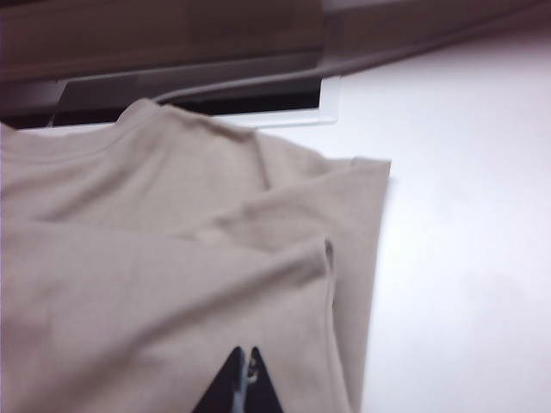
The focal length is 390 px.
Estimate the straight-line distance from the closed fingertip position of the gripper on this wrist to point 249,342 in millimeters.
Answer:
72

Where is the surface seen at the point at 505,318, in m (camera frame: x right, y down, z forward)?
(0.110, 0.056, 0.193)

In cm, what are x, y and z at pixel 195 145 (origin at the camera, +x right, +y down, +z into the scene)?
(-6.3, -4.4, 29.1)

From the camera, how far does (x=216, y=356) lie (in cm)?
16.5

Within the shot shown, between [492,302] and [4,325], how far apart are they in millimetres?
276

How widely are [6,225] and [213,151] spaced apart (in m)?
0.164

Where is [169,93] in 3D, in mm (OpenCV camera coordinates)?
(-92, -92, 323)

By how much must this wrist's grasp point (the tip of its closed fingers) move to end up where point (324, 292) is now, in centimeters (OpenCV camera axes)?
(2.8, 0.0, 7.3)

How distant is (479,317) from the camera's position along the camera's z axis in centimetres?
19.6

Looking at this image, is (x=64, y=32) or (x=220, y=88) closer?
(x=220, y=88)

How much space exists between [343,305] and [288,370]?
5.9cm

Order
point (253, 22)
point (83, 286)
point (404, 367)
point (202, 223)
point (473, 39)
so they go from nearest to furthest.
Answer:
1. point (404, 367)
2. point (83, 286)
3. point (202, 223)
4. point (473, 39)
5. point (253, 22)

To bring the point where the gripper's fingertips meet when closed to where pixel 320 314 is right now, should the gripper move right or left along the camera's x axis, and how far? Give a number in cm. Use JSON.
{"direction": "right", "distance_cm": 2.6}

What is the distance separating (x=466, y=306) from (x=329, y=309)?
0.263ft

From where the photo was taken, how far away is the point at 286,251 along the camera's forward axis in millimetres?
175

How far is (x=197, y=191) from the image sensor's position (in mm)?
273

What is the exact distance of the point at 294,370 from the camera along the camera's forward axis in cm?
15.7

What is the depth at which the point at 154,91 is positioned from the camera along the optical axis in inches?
13.25

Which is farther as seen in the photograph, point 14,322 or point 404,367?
point 14,322

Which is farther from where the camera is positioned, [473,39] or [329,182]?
[473,39]

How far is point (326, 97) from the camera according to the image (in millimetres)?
288

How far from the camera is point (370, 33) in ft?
1.014

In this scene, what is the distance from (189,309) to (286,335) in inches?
1.79

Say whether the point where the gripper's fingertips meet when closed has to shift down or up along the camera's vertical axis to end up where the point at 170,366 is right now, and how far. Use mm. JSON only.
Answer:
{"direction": "down", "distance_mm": 32}

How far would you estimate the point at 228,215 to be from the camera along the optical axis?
248 mm

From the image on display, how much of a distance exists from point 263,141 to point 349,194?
7.6 centimetres

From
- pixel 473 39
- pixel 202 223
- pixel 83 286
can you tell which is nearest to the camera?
pixel 83 286
